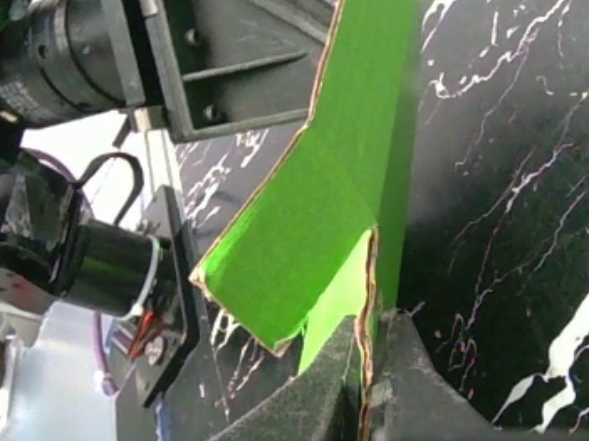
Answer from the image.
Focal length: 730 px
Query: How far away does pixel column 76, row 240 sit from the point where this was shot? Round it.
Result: Somewhere near 51 cm.
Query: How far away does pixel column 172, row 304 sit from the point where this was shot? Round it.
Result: Somewhere near 51 cm.
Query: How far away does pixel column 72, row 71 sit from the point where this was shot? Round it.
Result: Somewhere near 33 cm.
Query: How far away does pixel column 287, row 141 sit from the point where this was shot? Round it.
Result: Somewhere near 45 cm.
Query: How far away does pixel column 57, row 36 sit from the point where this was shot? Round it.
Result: Somewhere near 33 cm.
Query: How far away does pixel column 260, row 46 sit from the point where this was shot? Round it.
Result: Somewhere near 28 cm.
